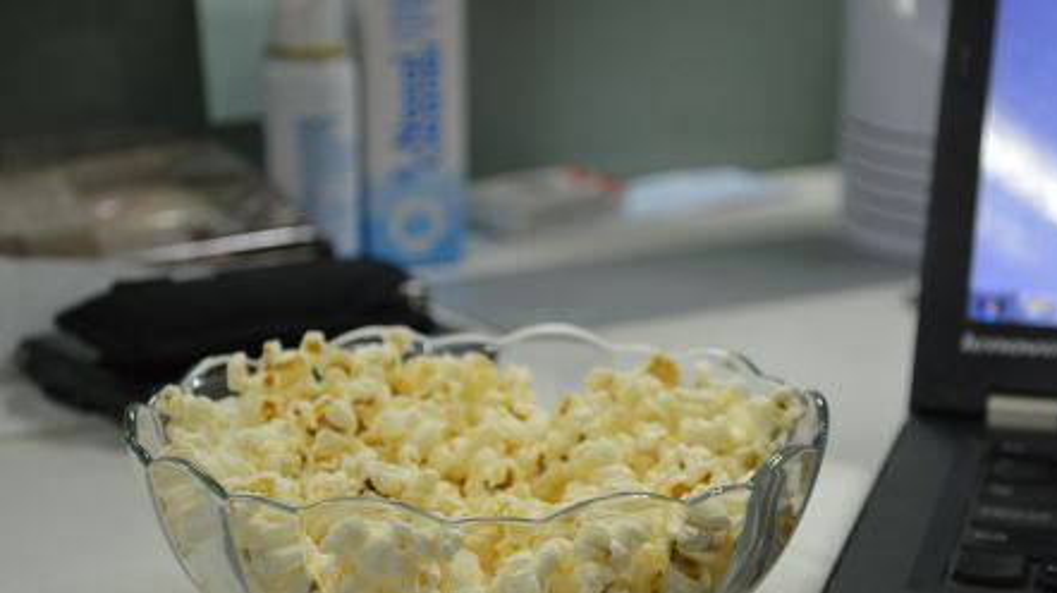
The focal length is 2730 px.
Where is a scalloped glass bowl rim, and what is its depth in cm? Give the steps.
Pixel: (489, 343)
Edge pixels: (125, 429), (823, 414)
Apparent size = √((823 - 125)² + (429 - 414)²) = 698 px
True size ≈ 17.0 cm
Distance from the camera = focal length · true size / apparent size = 2730 · 17.0 / 698 = 66.5 cm
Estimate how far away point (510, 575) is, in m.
0.542
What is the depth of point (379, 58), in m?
0.906
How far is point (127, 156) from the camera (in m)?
0.886
